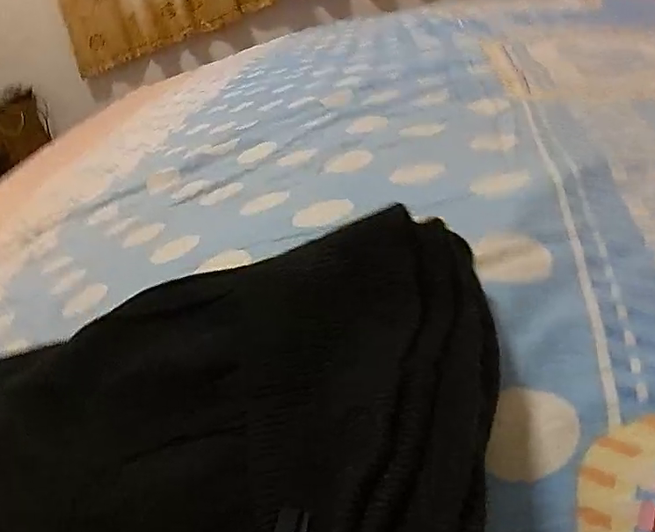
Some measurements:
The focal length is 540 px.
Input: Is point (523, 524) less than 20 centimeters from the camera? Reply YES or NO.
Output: YES
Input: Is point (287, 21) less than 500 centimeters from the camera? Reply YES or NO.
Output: YES
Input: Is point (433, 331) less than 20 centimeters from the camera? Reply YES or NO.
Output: YES
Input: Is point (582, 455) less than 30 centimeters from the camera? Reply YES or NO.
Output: YES
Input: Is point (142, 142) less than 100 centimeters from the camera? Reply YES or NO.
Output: YES
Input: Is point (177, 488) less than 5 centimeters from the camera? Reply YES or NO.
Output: NO
